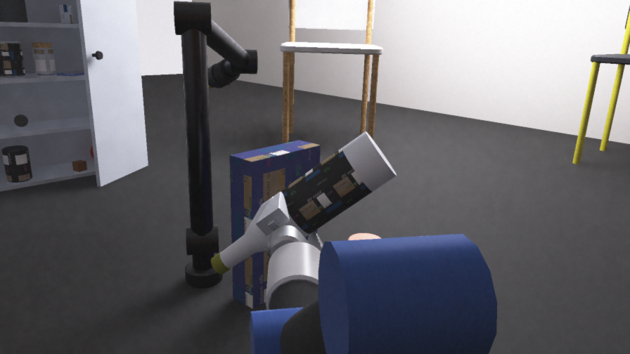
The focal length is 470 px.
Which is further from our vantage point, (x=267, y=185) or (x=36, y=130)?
(x=36, y=130)

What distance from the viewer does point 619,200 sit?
161.4cm

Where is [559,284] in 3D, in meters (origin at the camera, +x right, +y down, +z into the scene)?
(0.545, 0.239, 1.056)

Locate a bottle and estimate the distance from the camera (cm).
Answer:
[318, 197], 64.8 cm

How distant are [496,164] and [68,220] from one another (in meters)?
1.623

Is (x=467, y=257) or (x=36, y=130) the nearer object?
(x=467, y=257)

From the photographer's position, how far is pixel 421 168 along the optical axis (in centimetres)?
192.2

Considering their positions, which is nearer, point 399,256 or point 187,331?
point 399,256

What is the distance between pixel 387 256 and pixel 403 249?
13 mm

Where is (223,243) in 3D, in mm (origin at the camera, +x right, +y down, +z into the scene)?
(-233, 169, 1201)

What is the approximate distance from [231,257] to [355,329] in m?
0.478

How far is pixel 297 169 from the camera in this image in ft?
3.065

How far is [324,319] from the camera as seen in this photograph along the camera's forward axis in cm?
30.7

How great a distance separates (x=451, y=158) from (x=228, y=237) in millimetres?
1212

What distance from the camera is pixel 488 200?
157.3cm

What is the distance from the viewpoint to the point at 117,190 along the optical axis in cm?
155.3

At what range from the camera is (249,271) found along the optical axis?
0.905 metres

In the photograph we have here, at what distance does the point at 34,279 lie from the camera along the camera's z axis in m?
1.007
